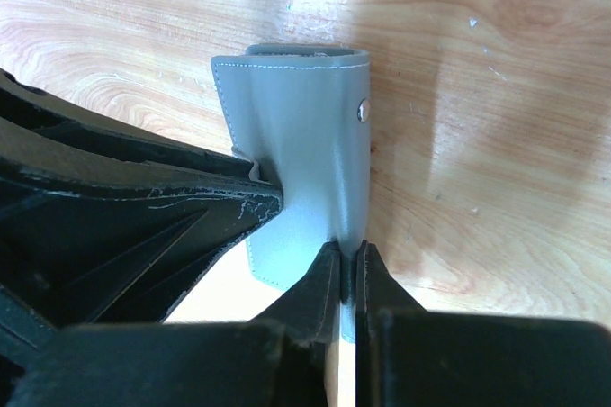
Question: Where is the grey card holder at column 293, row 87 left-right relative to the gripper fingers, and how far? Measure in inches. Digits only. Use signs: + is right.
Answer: -0.4

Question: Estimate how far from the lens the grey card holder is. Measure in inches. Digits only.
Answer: 4.8

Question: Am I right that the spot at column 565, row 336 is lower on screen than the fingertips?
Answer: yes

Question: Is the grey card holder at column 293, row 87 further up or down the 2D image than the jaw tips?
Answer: up

